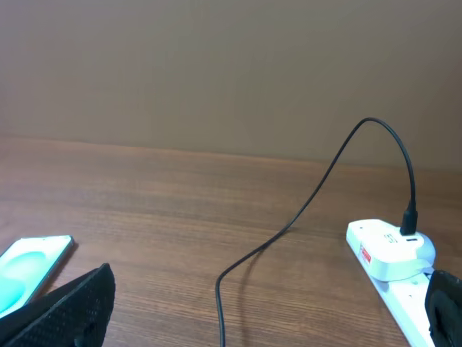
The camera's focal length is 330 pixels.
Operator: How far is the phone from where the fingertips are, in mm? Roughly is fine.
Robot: 363 mm
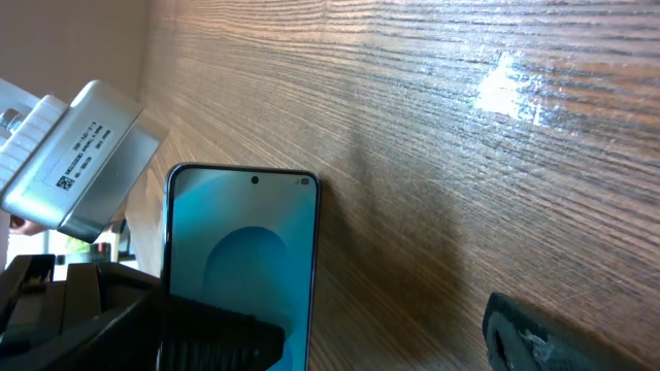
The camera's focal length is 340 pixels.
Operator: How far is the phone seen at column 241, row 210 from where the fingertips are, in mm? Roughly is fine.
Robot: 64 mm
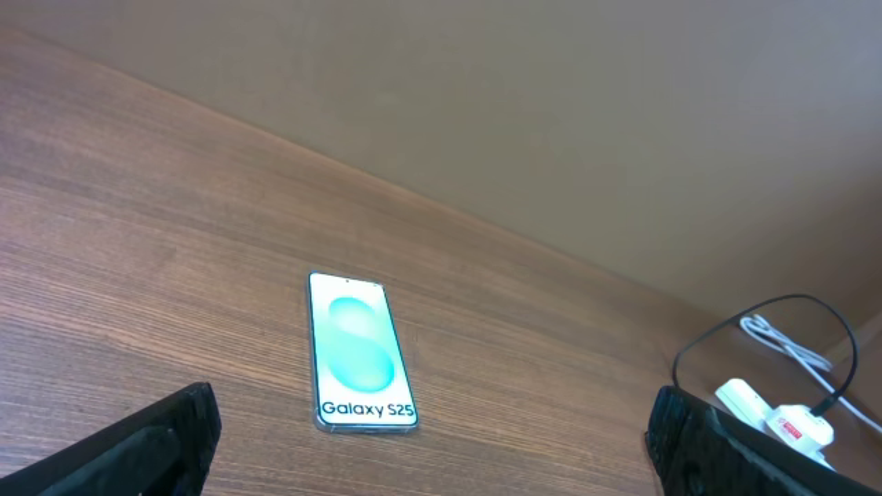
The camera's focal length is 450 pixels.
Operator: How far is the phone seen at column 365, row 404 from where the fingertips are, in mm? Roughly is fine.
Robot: 218 mm
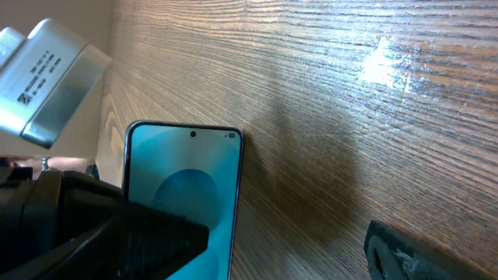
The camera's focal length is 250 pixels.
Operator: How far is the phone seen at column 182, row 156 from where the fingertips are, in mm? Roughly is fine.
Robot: 64 mm
